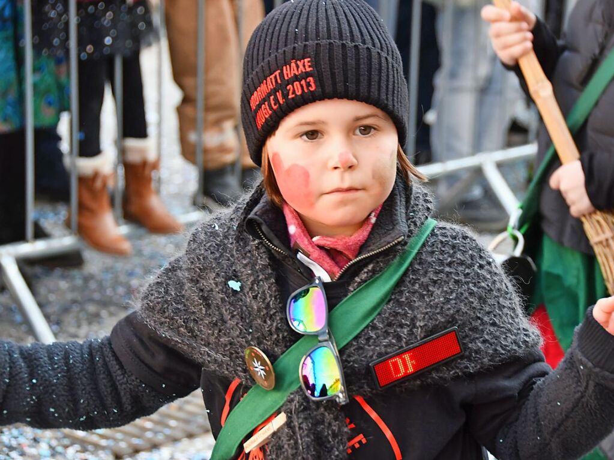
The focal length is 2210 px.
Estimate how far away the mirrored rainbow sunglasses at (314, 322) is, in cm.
222.2
